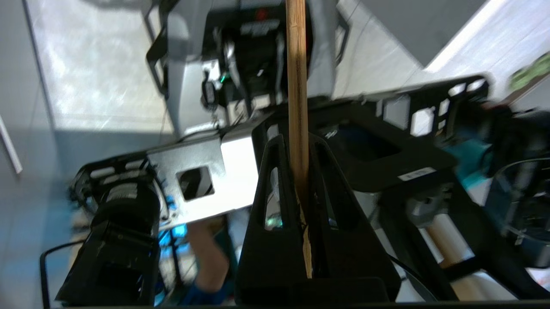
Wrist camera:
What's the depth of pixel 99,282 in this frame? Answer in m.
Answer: 0.287 metres
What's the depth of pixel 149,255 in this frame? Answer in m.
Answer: 0.343 metres
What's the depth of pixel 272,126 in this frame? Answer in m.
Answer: 0.446 metres
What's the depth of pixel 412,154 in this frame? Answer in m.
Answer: 0.324 metres
